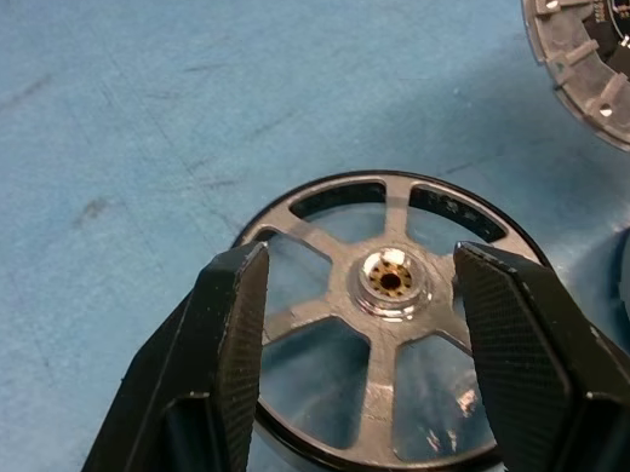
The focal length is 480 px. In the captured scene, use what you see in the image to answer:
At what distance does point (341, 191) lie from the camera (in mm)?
153

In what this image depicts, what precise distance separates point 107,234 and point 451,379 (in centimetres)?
11.8

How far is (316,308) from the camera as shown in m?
0.13

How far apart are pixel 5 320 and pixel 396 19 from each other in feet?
0.63

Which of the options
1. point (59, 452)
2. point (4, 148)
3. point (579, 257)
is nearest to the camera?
point (59, 452)

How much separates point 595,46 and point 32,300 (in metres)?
0.18

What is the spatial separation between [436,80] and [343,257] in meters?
0.10

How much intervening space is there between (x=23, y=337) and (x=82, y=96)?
100mm

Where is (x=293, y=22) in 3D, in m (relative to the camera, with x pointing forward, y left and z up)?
(0.211, 0.009, 0.097)

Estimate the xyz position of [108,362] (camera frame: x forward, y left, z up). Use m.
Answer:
(0.139, 0.060, -0.037)

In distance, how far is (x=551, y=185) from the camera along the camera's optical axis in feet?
0.54

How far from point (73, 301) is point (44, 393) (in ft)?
0.09

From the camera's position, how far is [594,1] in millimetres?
124

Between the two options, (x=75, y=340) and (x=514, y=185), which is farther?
(x=514, y=185)

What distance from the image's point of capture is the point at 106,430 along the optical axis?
0.06 m

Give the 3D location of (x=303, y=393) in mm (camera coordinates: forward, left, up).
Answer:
(133, 3, -44)

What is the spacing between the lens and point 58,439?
130 millimetres

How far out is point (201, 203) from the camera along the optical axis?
0.541 feet

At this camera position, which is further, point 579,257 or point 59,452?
point 579,257

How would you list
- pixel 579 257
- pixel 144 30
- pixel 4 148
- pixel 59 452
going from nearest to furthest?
pixel 59 452 < pixel 579 257 < pixel 4 148 < pixel 144 30

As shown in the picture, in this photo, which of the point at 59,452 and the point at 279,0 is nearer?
the point at 59,452

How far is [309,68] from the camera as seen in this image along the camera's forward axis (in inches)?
7.74

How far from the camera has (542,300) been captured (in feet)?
0.24
